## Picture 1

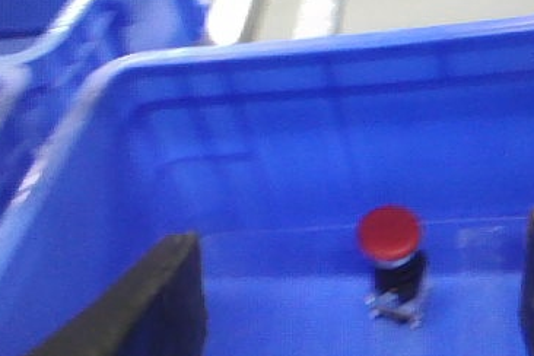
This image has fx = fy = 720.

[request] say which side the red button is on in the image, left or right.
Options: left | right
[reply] right
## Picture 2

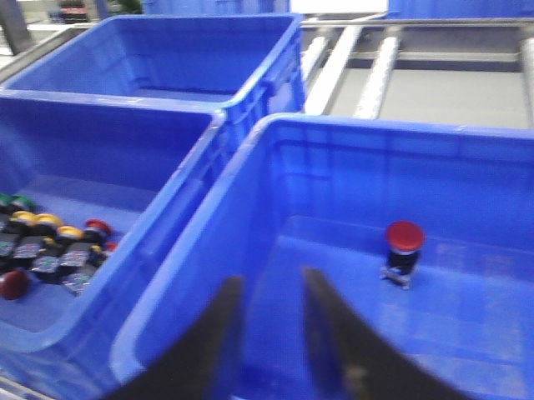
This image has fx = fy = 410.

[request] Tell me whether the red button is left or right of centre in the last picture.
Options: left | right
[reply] right
